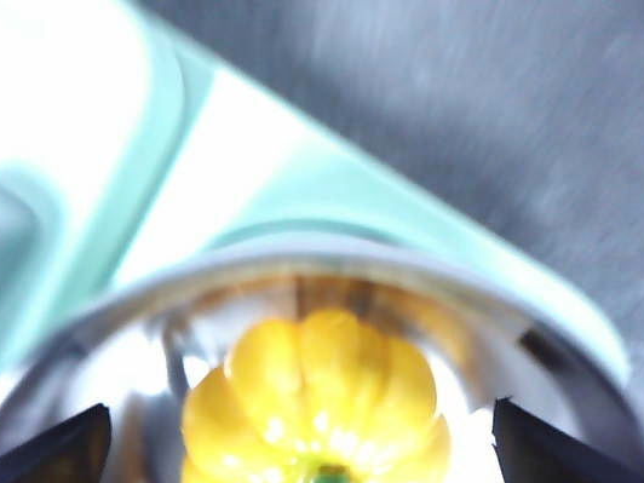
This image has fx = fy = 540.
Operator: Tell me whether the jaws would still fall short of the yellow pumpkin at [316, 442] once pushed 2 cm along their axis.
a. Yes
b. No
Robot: b.
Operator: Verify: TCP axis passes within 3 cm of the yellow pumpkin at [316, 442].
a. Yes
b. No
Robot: a.
